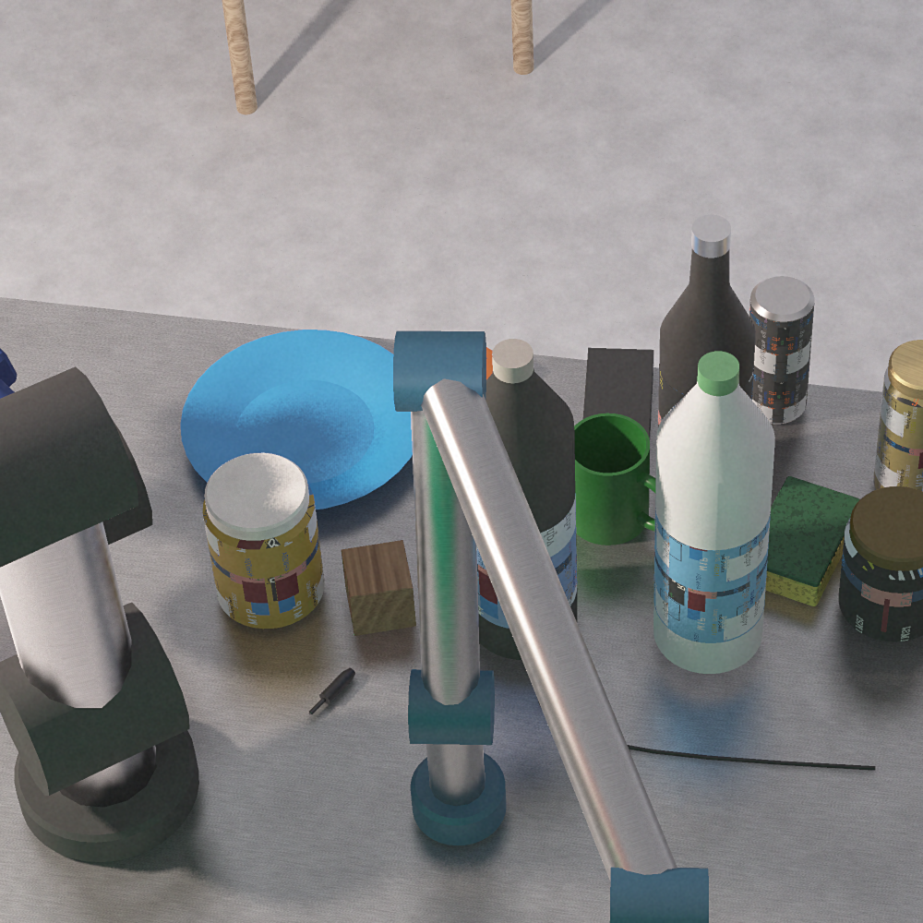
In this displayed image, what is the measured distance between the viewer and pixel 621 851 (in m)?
1.695

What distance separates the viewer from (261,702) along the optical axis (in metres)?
2.196

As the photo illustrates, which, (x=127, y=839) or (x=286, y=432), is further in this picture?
(x=286, y=432)

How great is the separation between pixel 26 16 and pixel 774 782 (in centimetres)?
213.0

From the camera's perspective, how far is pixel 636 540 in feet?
7.514

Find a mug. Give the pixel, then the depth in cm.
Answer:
(612, 479), 222.6 cm

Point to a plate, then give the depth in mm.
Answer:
[302,412], 2396 mm

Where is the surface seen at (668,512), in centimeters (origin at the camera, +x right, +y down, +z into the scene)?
(15.6, 3.9, 207.5)

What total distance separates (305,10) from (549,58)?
14.12 inches

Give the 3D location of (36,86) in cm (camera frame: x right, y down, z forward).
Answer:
(-58.2, -51.3, 377.0)

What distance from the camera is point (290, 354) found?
2.430m

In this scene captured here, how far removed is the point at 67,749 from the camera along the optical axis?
6.573ft

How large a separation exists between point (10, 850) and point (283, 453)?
44.0 centimetres

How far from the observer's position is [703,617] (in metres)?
2.143

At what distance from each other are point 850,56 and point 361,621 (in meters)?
1.769

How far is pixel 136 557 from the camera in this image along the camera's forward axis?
2301 millimetres

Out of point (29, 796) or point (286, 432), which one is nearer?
point (29, 796)

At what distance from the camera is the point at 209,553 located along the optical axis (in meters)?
2.214

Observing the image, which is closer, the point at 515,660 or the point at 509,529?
the point at 509,529
